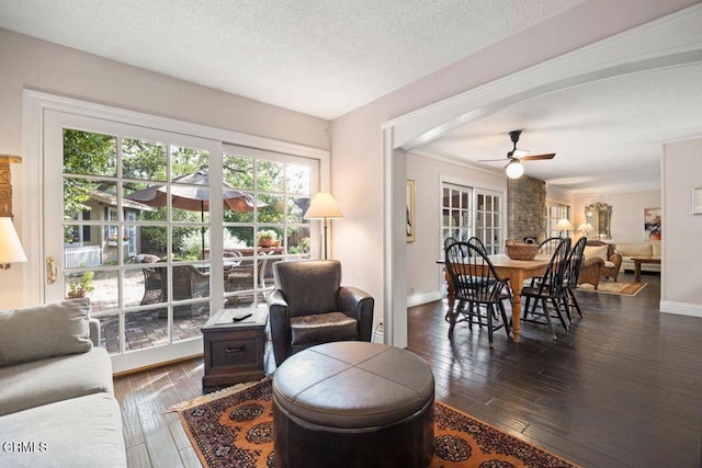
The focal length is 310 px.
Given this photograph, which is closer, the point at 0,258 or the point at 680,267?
the point at 0,258

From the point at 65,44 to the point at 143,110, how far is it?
59 cm

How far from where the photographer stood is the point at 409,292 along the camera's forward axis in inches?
189

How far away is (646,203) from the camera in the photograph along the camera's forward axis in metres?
8.76

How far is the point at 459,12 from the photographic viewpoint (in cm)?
193

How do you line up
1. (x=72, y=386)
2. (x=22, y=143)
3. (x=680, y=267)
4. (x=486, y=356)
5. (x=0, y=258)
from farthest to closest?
(x=680, y=267) > (x=486, y=356) > (x=22, y=143) > (x=0, y=258) > (x=72, y=386)

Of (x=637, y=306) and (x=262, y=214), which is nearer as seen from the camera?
(x=262, y=214)

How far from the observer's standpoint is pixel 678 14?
1.53 meters

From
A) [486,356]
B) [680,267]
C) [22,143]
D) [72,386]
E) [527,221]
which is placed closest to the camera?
[72,386]

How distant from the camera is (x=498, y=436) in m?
1.72

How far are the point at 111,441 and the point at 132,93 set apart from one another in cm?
252

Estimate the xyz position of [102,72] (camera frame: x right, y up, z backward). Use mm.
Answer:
(-1919, 1246, -2418)

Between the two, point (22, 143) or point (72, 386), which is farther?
point (22, 143)

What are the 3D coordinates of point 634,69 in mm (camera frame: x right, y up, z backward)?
(1573, 913, -1736)

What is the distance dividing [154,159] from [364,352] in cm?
238

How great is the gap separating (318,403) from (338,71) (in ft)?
8.05

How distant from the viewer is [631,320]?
3.90 m

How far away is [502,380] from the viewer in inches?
93.6

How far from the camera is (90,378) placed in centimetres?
150

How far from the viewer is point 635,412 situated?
1.94 m

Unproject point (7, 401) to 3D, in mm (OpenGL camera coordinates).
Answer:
(-1436, -701, -1307)

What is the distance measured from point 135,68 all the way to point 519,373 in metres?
3.96

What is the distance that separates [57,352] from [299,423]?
4.81 feet
